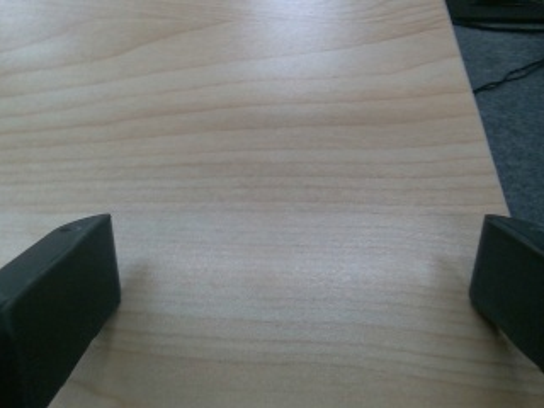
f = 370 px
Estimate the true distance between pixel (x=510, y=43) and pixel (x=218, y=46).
~1338 millimeters
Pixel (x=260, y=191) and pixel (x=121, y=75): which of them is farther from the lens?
pixel (x=121, y=75)
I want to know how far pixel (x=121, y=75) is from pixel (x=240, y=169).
~60 millimeters
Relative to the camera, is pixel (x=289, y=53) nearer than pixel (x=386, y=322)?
no
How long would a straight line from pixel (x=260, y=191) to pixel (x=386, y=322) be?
~51 millimeters
